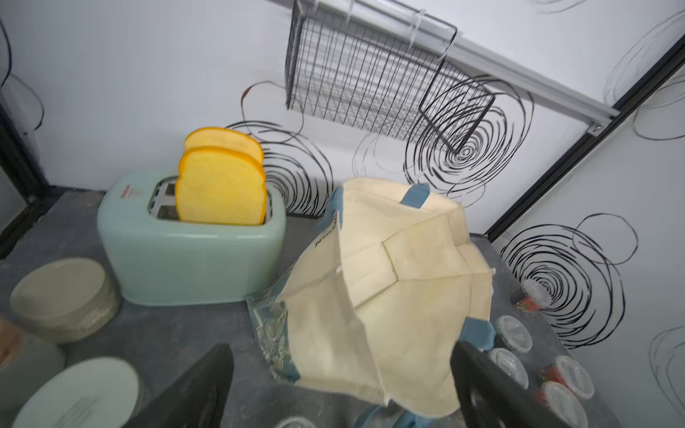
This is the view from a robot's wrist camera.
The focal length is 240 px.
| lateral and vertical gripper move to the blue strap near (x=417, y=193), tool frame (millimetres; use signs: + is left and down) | (-119, +48) |
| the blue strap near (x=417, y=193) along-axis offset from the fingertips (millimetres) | 279 |
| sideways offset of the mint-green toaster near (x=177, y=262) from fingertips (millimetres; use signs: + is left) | +211 |
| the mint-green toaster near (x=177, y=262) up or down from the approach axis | down |
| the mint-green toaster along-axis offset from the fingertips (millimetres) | 191 |
